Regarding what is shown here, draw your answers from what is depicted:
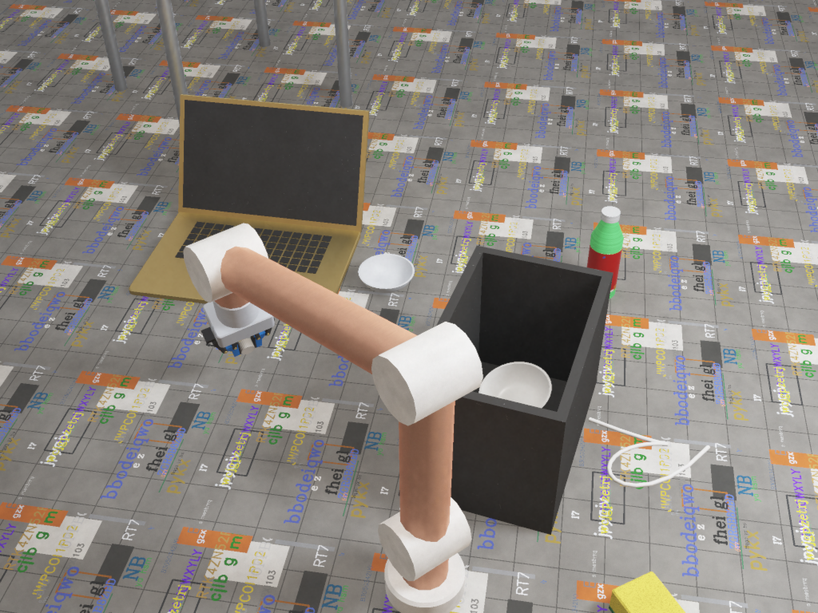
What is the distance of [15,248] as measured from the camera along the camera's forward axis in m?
1.793

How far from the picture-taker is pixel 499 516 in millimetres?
1304

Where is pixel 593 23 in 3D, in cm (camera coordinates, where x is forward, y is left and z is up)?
(248.7, -47.5, 72.7)

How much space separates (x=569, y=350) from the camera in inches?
57.55

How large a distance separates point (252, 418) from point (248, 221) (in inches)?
19.59

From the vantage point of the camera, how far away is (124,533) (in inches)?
51.32

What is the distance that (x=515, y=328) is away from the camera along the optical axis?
57.94 inches

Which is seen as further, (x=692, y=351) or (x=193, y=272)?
(x=692, y=351)

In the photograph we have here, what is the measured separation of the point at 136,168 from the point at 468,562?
115.5cm

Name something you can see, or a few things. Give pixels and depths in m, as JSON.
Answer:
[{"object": "laptop", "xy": [264, 188], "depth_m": 1.812}, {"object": "bowl", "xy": [518, 384], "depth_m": 1.405}]

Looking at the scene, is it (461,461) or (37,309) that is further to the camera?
(37,309)

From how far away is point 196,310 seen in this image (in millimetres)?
1652

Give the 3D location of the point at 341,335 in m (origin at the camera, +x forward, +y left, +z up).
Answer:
(1.033, 0.072, -0.031)

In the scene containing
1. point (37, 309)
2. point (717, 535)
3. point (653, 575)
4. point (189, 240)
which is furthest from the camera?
point (189, 240)

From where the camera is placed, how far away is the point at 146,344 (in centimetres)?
158.9

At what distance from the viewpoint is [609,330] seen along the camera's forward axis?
5.236 ft

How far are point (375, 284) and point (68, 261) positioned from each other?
56.7 cm

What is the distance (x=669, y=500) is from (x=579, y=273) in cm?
33.6
